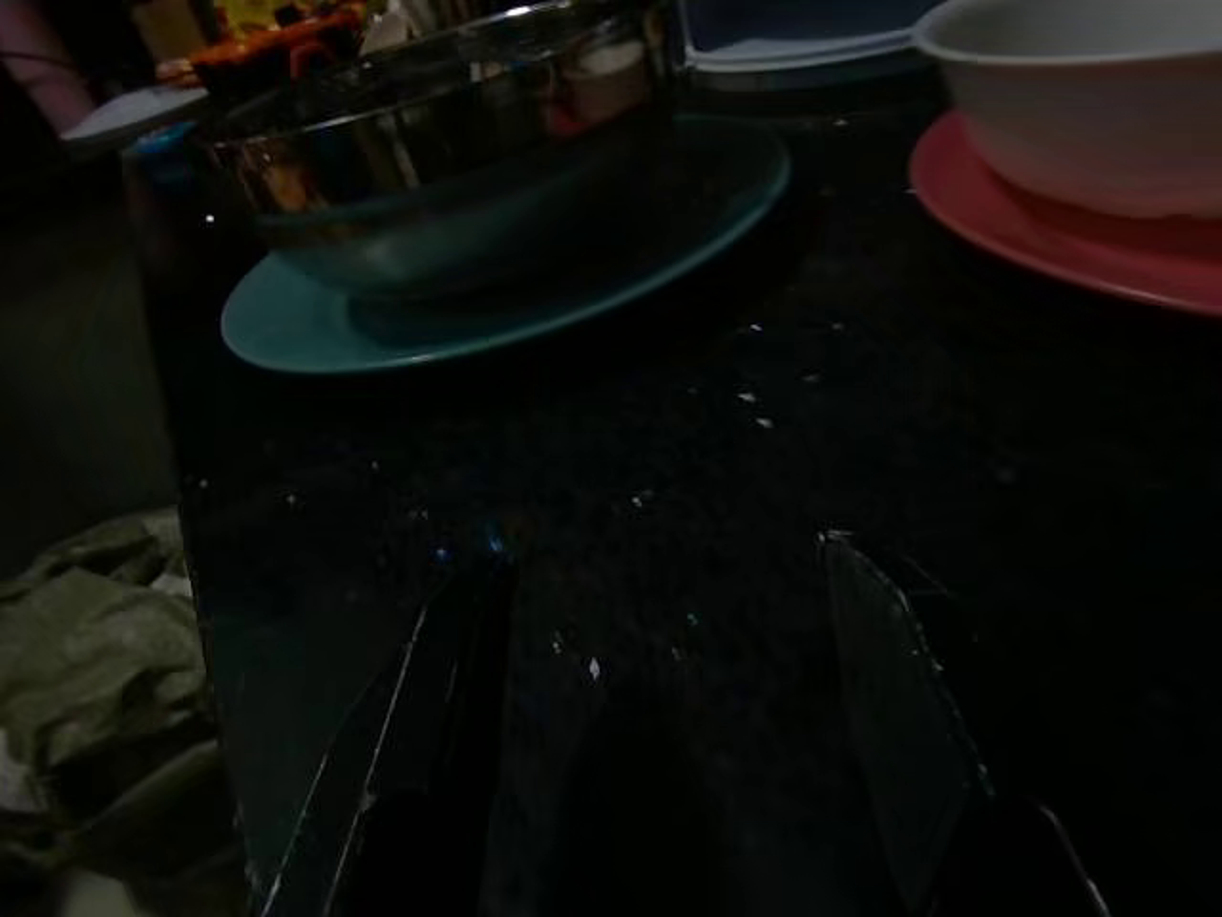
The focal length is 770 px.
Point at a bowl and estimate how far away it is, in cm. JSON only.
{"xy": [455, 161], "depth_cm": 20.3}
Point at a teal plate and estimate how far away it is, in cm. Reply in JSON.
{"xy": [722, 170], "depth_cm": 28.2}
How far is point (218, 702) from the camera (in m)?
0.149
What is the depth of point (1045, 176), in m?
0.189
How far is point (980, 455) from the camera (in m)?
0.155
